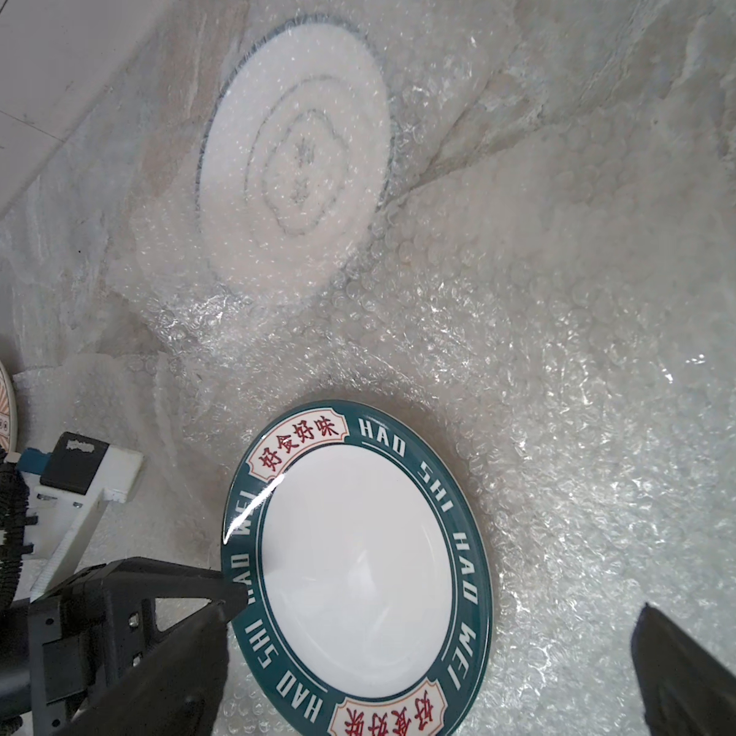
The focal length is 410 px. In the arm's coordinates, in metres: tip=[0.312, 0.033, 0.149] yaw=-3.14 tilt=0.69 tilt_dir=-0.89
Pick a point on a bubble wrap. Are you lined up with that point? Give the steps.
Bubble wrap: pixel (730, 438)
Going straight down, the gripper lands at: (551, 498)
Offset right in the picture ≈ 0.076 m
Offset up in the picture ≈ 0.033 m
Picture right, in the arm's axes = (cos(yaw), sin(yaw)) = (cos(-3.14), sin(-3.14)) = (-1.000, -0.002)
Picture up, in the arm's axes = (-sin(yaw), cos(yaw)) = (0.002, -1.000)
Move = offset right * picture right + offset up * picture up = 0.076 * (-1.000, -0.002) + 0.033 * (0.002, -1.000) = (-0.076, -0.033) m
Goal = tip + move = (0.312, 0.033) + (-0.076, -0.033) = (0.236, 0.000) m
Length of the move = sqrt((-0.076)^2 + (-0.033)^2) = 0.083 m
Lined up (within 0.02 m)? 0.083 >= 0.02, so no
